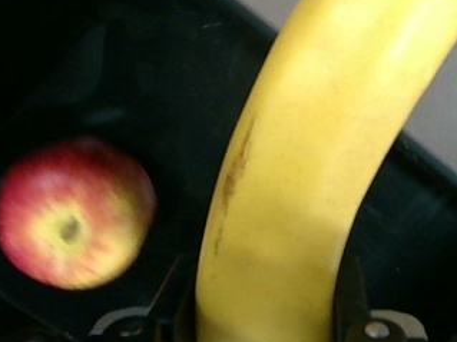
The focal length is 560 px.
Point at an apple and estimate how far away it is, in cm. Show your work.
Pixel: (73, 211)
Endpoints: (2, 182), (143, 243)
Apparent size = √((143 − 2)² + (243 − 182)²) = 154 px
True size ≈ 7.1 cm
Depth = focal length × true size / apparent size = 560 × 7.1 / 154 = 25.8 cm
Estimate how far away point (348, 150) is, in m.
0.126
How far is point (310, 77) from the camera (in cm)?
12.5
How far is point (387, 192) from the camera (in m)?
0.340
